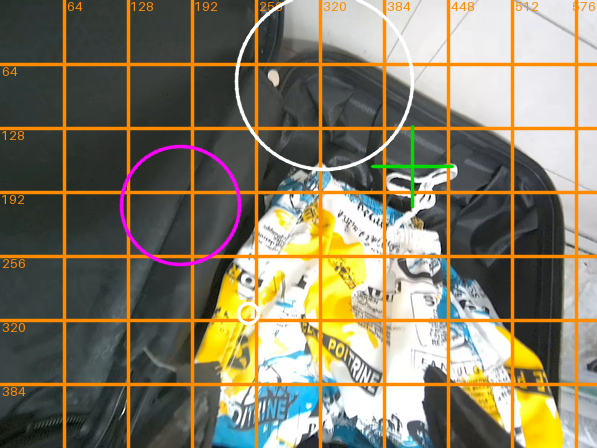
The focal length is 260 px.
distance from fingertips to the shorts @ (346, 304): 5.5 inches.
